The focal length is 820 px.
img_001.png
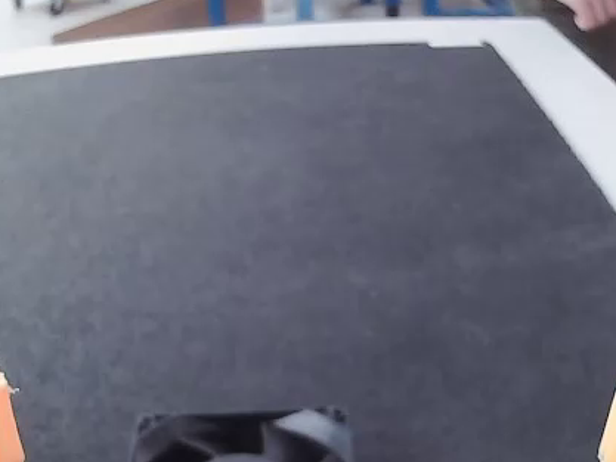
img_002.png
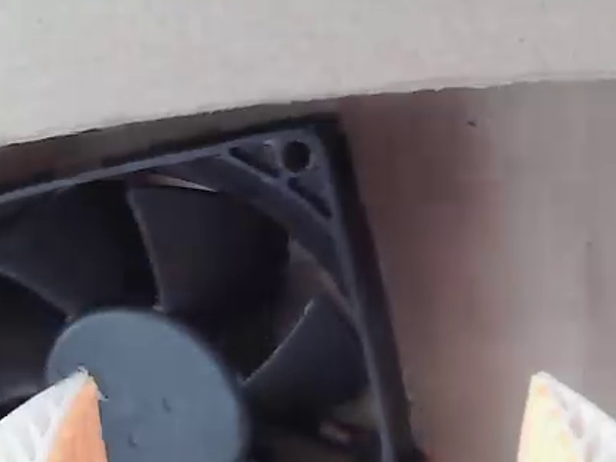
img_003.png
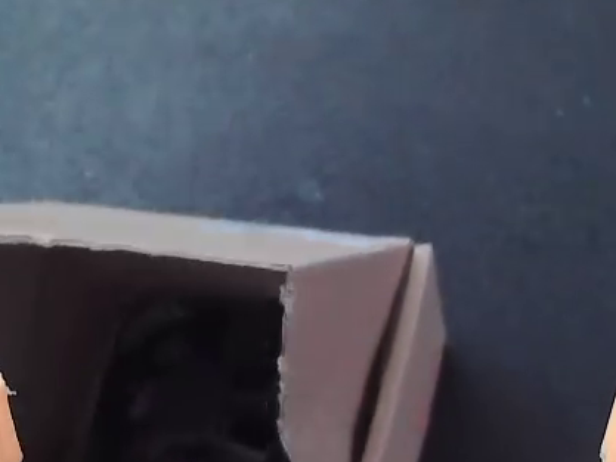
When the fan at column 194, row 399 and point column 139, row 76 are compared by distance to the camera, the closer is the fan at column 194, row 399.
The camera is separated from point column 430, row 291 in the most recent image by 30.5 cm.
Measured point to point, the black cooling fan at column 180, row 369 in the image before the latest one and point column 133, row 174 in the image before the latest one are 3.7 cm apart.
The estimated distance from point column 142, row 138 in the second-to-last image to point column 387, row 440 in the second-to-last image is 7.8 cm.
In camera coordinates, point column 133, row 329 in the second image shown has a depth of 14.4 cm.
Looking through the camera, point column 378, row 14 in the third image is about 49.3 cm away.
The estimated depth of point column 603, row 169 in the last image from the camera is 39.7 cm.
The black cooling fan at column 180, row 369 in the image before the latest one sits 14.3 cm from the camera.
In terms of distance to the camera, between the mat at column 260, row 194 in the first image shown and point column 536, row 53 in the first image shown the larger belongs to point column 536, row 53 in the first image shown.
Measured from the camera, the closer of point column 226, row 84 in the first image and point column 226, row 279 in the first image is point column 226, row 279 in the first image.
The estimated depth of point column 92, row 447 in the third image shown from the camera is 35.6 cm.
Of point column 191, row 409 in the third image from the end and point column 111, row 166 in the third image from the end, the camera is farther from point column 111, row 166 in the third image from the end.
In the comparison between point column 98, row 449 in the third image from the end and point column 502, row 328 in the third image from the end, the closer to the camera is point column 98, row 449 in the third image from the end.
